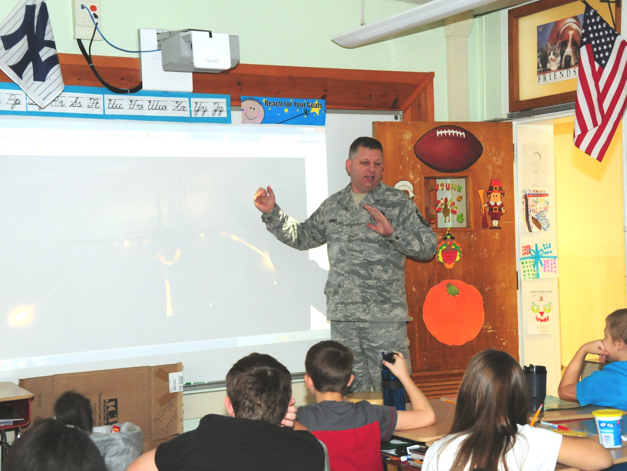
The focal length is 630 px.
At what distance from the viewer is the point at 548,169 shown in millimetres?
4496

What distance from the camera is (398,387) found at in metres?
2.42

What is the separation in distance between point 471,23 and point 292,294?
233 centimetres

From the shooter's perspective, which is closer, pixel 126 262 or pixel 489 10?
pixel 126 262

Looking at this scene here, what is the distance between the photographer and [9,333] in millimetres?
3371

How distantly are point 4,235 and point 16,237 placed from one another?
6 cm

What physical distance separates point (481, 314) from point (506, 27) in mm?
1996

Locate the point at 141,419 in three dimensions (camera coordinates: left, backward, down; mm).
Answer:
(939, -3450, 1000)

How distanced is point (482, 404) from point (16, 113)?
2921 millimetres

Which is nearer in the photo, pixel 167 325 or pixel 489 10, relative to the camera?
pixel 167 325

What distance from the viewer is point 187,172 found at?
12.4 feet

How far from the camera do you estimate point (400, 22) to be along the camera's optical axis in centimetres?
353

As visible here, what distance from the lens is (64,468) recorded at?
100 centimetres

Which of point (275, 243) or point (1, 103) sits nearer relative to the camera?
point (1, 103)

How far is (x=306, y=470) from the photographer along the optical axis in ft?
4.76

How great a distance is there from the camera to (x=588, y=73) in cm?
371

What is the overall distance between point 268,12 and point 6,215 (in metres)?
1.96

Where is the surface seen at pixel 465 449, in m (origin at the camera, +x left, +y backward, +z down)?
(-0.38, -1.57, 0.53)

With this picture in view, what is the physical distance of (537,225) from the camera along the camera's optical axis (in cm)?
445

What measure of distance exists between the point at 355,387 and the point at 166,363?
1110 mm

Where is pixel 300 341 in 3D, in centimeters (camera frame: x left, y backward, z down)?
(8, -402, 68)
